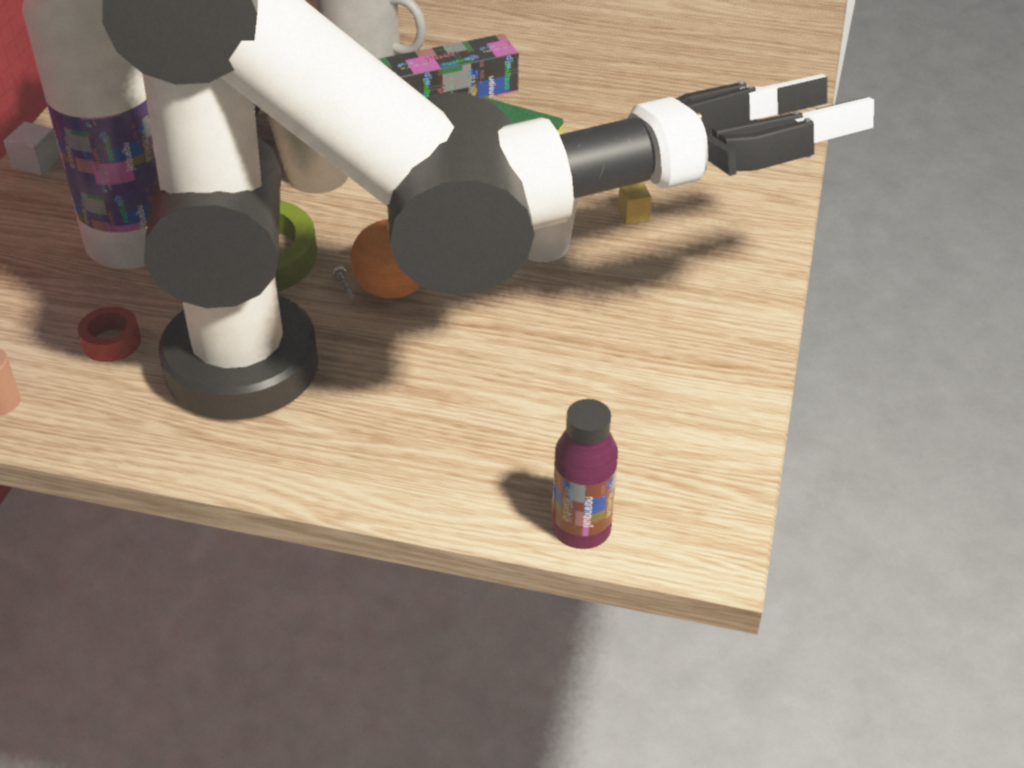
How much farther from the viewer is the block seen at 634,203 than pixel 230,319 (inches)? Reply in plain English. Seen from the camera, the block seen at 634,203 lies further off than pixel 230,319 by about 8.1 inches.
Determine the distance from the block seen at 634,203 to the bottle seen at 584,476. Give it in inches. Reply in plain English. The block seen at 634,203 and the bottle seen at 584,476 sit about 15.2 inches from each other.
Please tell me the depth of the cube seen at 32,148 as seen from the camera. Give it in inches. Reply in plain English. The cube seen at 32,148 is at a depth of 50.9 inches.
